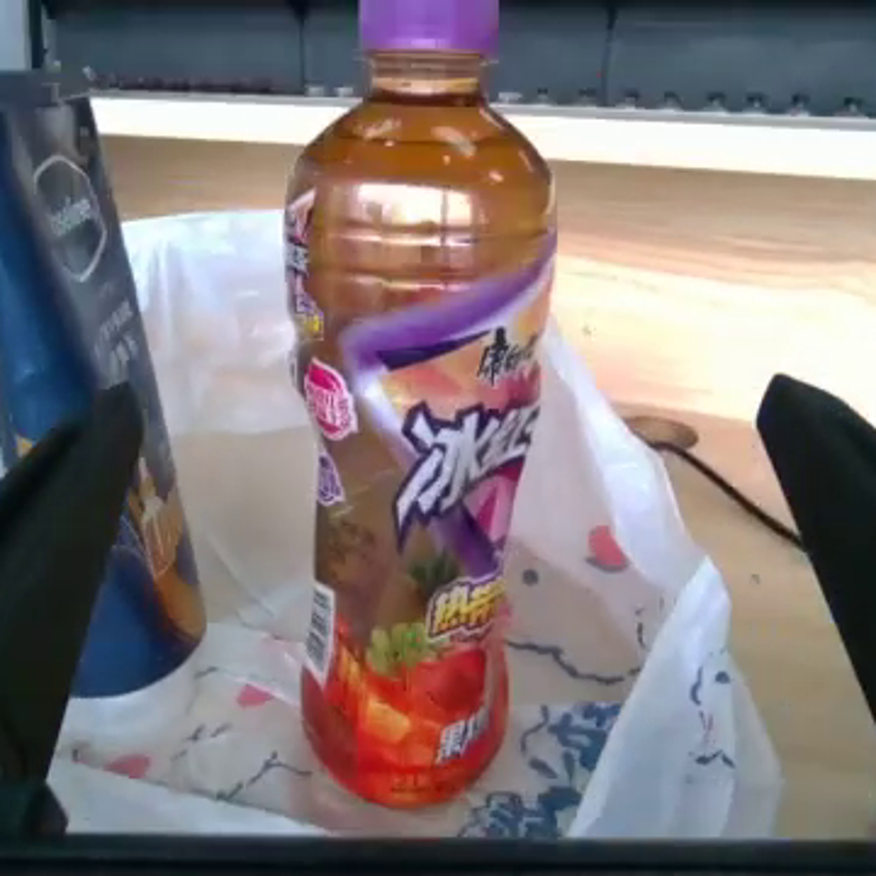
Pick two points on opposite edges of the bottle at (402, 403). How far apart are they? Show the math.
Real size ≈ 5.5 cm
Edge pixels: (307, 403), (538, 403)
Size in the image = 538 - 307 = 231 px
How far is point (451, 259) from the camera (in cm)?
16.5
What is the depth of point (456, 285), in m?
0.166
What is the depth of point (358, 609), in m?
0.214
